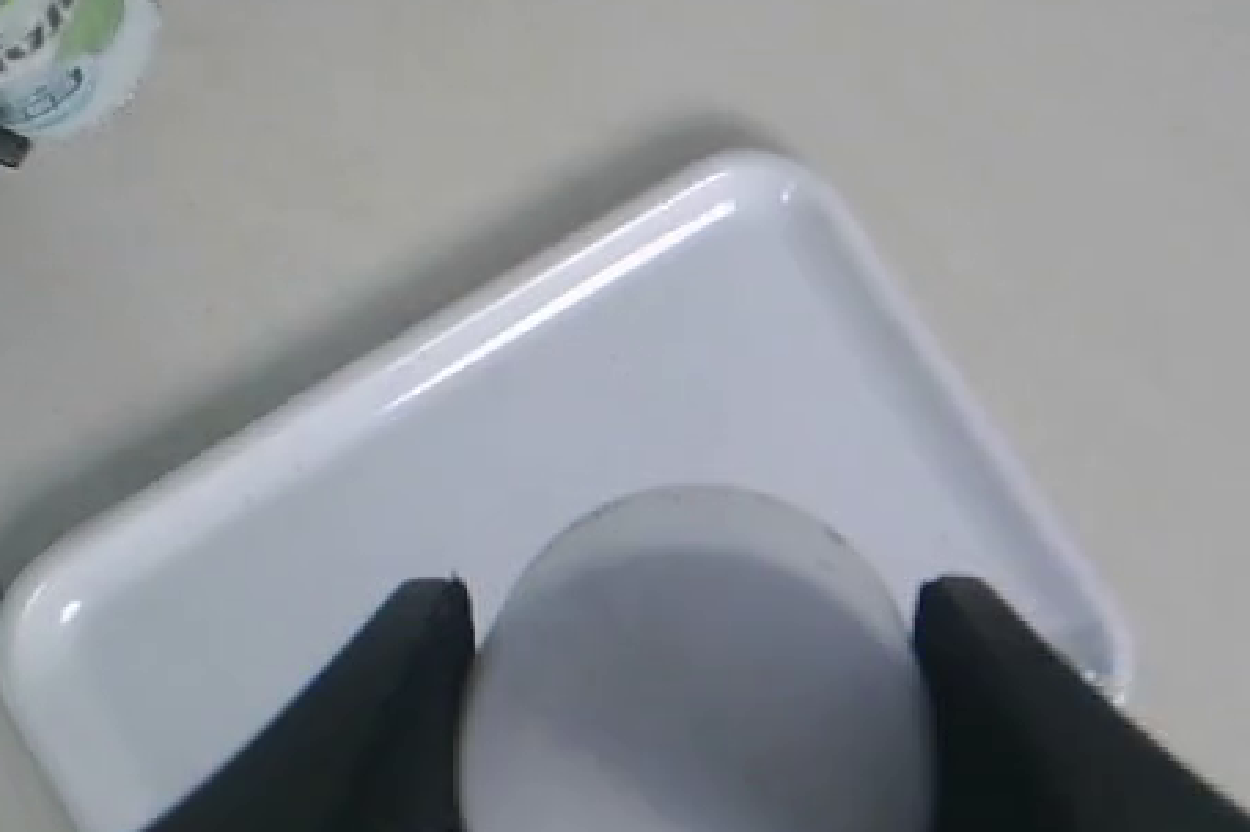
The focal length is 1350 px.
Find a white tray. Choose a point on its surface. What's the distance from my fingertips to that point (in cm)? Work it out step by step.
Where the fingertips would meet: at (696, 684), depth: about 12.0 cm
White tray: at (718, 336), depth: about 39.2 cm
Forward = object depth - fingertip depth = 39.2 - 12.0 = 27.2 cm
Right of the fingertips: about 1.0 cm
Down from the fingertips: about -2.4 cm
Straight-line distance = sqrt(forward^2 + right^2 + down^2) = sqrt(27.2^2 + 1.0^2 + (-2.4)^2) = 27.3 cm
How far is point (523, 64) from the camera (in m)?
0.403
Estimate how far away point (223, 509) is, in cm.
37.3
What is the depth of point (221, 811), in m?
0.087
